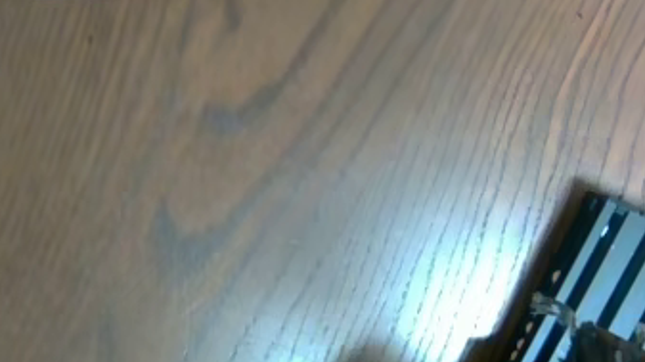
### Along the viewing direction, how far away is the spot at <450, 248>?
Roughly 350 mm

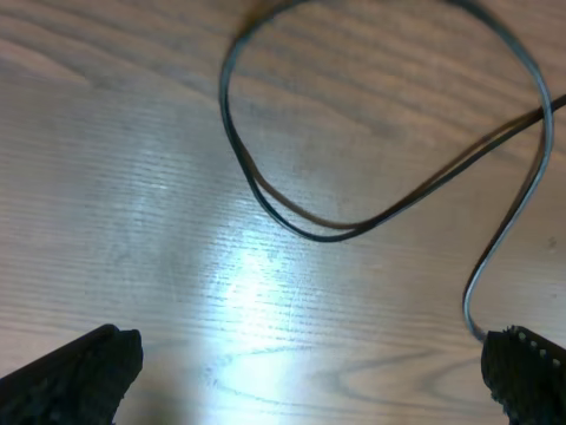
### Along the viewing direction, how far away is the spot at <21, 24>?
Roughly 198 mm

